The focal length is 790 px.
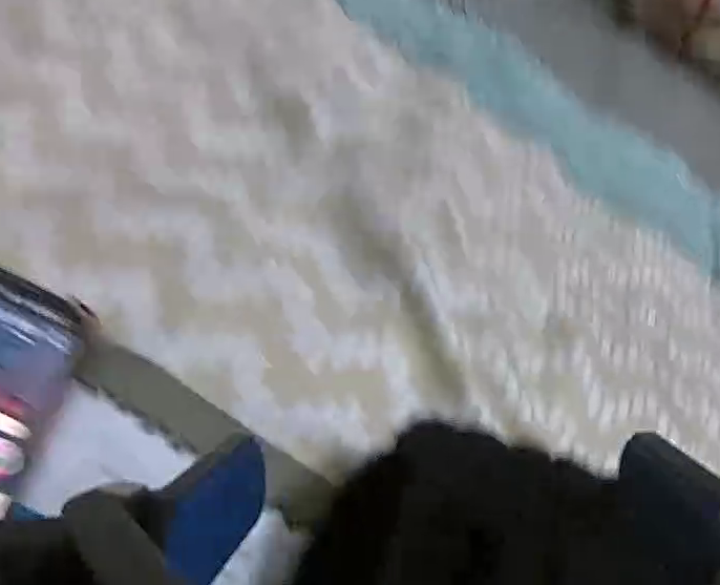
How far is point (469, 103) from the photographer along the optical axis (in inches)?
16.36

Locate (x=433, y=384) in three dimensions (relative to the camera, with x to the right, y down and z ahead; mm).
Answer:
(26, 33, 282)

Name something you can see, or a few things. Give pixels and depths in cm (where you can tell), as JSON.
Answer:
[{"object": "cream blanket", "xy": [225, 154], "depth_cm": 30.8}, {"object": "black pants", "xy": [487, 543]}]

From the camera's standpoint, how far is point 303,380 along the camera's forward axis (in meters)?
0.259

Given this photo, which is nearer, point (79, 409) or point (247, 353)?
point (79, 409)

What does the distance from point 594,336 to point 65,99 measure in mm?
247

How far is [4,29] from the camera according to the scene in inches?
11.56

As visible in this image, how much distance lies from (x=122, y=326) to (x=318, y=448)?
0.239 feet

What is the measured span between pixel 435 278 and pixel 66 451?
162 mm

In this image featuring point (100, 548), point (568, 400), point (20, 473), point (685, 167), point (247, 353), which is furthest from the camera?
point (685, 167)

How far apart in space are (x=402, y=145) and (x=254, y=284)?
0.404ft

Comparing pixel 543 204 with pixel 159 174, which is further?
pixel 543 204

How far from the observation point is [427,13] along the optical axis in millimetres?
462

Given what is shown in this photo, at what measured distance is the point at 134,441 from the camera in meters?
0.220

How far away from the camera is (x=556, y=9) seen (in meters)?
0.560

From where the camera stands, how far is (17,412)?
0.671ft

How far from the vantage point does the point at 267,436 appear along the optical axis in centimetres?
24.0

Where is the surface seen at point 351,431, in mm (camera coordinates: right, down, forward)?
(-3, 45, 255)
